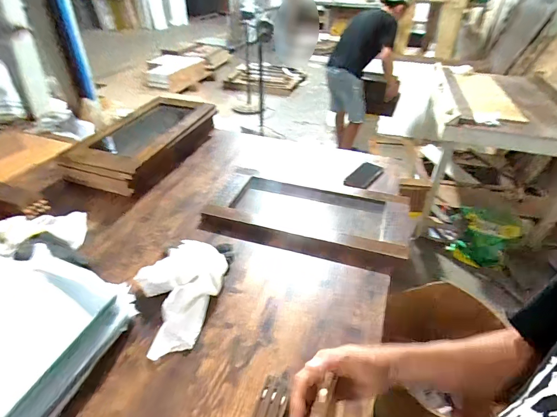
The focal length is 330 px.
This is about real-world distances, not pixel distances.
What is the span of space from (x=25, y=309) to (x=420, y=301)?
51.01 inches

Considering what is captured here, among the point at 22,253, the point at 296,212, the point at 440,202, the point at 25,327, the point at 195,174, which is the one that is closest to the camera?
the point at 25,327

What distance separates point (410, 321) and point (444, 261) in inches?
37.44

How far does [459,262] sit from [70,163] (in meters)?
2.183

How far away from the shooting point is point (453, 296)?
134.1cm

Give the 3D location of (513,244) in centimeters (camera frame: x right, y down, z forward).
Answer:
(153.0, 23.6, 215.8)

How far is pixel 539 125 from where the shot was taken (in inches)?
85.41

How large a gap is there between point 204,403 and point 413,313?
1.048m

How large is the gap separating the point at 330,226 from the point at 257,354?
442 millimetres

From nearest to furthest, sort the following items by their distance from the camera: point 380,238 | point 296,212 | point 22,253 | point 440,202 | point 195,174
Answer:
point 22,253, point 380,238, point 296,212, point 195,174, point 440,202

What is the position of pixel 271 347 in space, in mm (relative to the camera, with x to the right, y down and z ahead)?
(-14, 272, 647)

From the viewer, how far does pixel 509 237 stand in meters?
2.066

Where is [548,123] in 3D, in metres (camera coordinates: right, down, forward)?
(1.831, -0.577, 2.248)

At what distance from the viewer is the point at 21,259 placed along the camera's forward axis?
738mm

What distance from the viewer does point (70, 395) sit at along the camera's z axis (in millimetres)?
569

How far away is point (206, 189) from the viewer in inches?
43.26

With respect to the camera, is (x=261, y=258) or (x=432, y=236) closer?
(x=261, y=258)

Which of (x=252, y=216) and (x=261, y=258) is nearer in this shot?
(x=261, y=258)

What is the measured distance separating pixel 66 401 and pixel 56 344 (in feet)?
0.316

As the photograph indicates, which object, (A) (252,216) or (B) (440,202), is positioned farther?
(B) (440,202)

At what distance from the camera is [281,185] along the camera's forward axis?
42.11 inches

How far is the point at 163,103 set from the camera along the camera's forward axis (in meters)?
1.396

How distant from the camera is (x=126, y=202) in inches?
41.17
